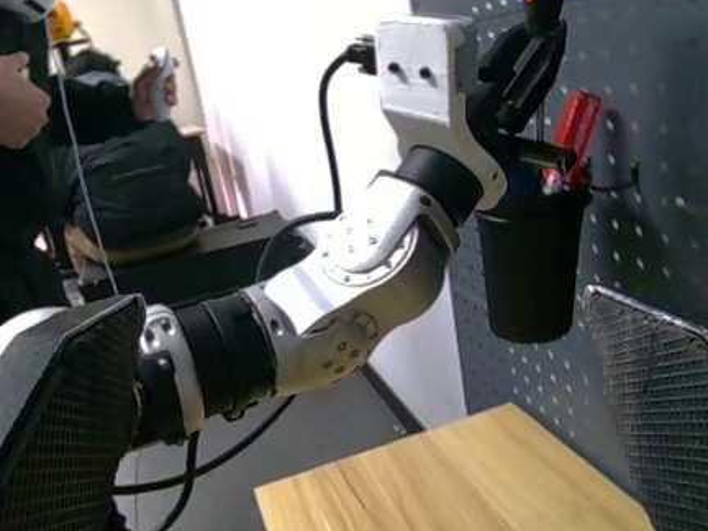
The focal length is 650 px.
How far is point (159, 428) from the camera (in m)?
0.299
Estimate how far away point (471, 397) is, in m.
0.845
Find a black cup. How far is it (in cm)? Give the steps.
Position in the image: (531, 233)
Edge pixels: (483, 274), (577, 263)
Span in the image = sqrt((577 - 483)^2 + (274 - 263)^2) = 95 px
True span ≈ 6.5 cm
Depth = focal length * true span / span in the image = 650 * 6.5 / 95 = 44.5 cm
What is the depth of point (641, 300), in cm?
8.9
